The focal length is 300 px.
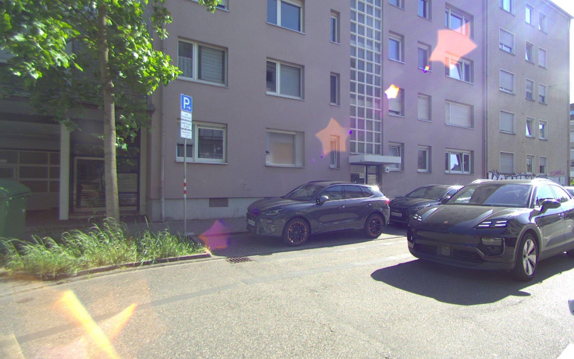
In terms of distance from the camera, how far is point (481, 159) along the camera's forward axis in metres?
19.5

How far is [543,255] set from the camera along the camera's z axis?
6347 millimetres

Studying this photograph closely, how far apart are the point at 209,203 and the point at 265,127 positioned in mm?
3650

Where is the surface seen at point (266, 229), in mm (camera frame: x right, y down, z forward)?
(-519, 1184, 7530)

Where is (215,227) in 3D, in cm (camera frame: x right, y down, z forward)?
(-214, 137, 902)

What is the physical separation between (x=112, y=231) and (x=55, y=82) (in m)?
3.97

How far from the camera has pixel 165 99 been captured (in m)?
10.3

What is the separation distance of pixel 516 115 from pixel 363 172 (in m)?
15.5

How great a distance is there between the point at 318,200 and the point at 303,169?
4.93 meters

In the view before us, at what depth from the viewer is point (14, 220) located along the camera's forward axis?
607 cm

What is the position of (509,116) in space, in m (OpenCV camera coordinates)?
(16.19, -4.36, 21.85)

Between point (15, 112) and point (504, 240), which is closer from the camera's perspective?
point (504, 240)

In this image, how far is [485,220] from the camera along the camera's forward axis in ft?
16.8

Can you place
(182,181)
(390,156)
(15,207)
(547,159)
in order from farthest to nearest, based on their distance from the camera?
(547,159) > (390,156) > (182,181) > (15,207)

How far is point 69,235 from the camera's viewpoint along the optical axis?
6.44 meters

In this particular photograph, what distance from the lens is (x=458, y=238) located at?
5.25 metres

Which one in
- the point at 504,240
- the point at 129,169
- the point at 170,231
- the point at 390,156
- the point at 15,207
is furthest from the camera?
the point at 390,156

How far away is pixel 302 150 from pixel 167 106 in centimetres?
551

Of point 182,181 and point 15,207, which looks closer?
point 15,207

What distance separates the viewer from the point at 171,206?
10378 millimetres

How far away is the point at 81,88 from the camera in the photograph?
22.9 feet

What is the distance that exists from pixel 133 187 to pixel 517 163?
25.2 meters
